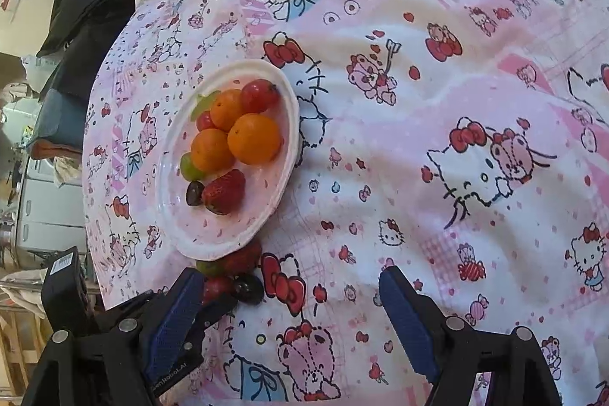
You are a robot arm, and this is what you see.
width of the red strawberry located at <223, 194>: 41mm
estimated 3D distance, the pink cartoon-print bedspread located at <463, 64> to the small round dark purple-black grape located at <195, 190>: 264mm
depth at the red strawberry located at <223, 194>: 223mm
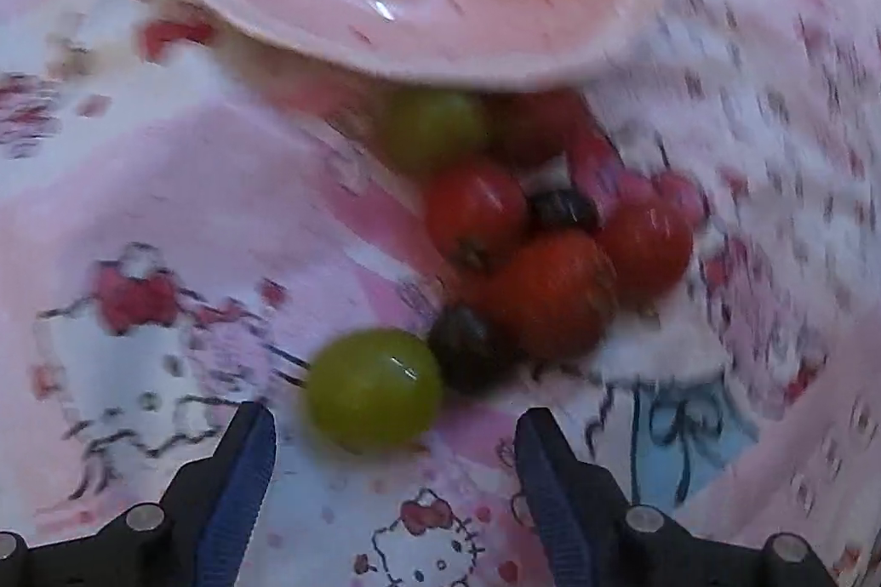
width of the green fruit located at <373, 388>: 31mm
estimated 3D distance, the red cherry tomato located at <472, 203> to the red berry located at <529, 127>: 32mm
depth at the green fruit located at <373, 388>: 116mm
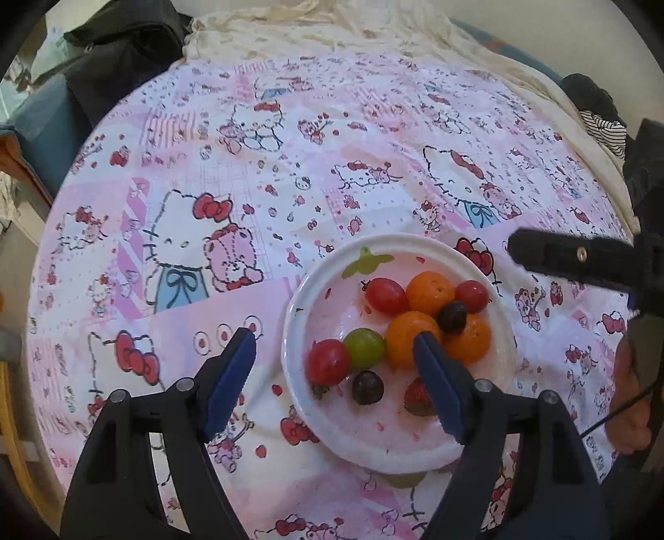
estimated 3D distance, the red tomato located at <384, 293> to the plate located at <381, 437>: 114mm
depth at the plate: 156mm
